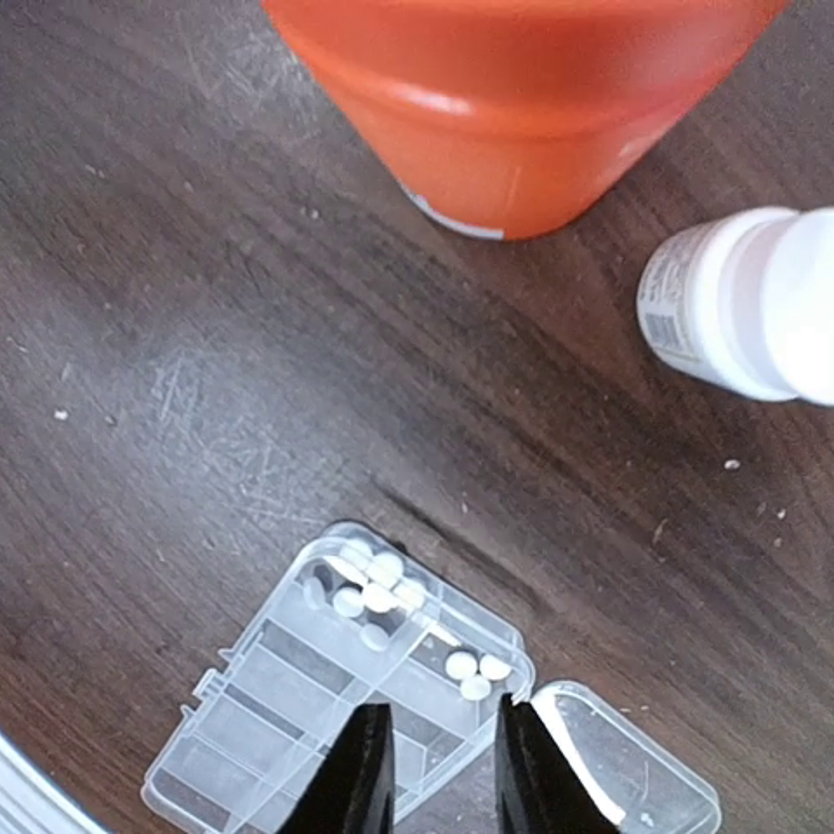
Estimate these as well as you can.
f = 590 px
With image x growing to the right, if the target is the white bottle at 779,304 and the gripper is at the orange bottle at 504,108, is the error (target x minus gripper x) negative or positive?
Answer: Positive
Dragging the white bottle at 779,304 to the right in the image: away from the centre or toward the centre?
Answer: Away from the centre
